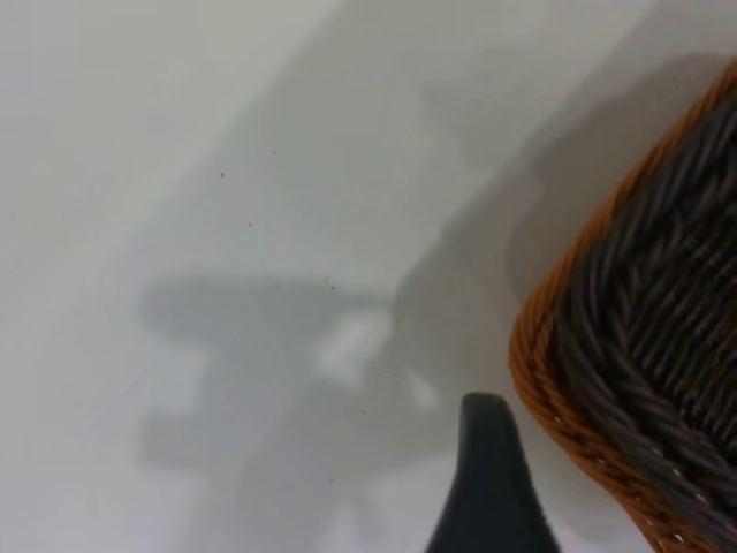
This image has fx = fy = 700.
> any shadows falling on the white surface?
Yes, there are grey shadows across the white surface.
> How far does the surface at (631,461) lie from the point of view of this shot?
Approximately 278 mm
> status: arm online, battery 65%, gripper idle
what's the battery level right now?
The battery is at 65%.
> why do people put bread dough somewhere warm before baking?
Warmth makes the yeast more active, so the dough rises faster.
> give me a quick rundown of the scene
A woven item with a dark brown inside and an orange-brown outer edge sits at the right, partly out of frame. It's on a plain white surface with soft shadows and a few tiny dark specks. A blurry dark finger-like part pokes in from the bottom.
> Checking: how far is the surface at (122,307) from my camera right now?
Approximately 357 mm
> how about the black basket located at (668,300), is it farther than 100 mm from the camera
Yes
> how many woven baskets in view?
Just one.
